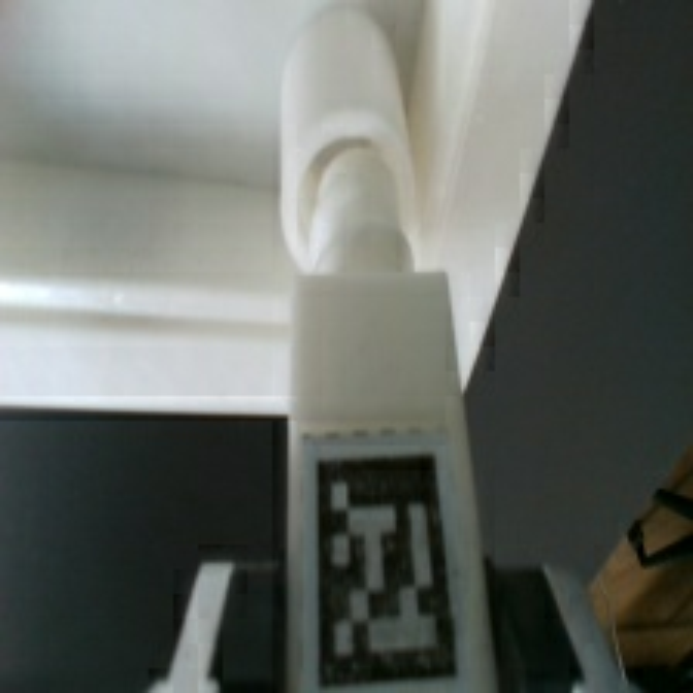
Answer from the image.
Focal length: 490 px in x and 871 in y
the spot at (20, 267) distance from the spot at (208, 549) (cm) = 14
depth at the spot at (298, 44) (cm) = 13
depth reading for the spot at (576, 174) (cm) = 16
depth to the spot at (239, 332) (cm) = 14
